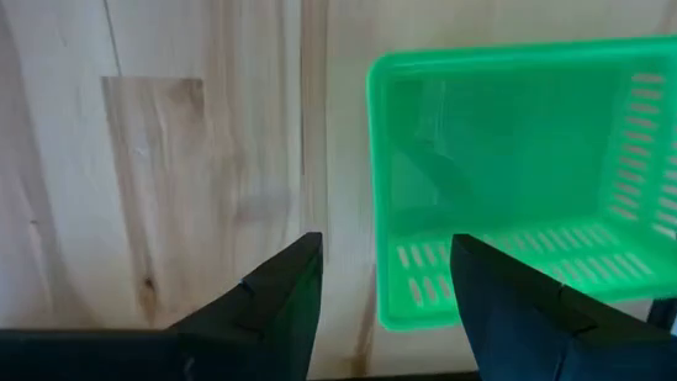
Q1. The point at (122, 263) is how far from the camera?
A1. About 21.8 cm.

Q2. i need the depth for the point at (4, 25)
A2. About 17.3 cm.

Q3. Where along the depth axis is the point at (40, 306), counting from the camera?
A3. About 22.3 cm.

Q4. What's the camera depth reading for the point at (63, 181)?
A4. About 19.9 cm.

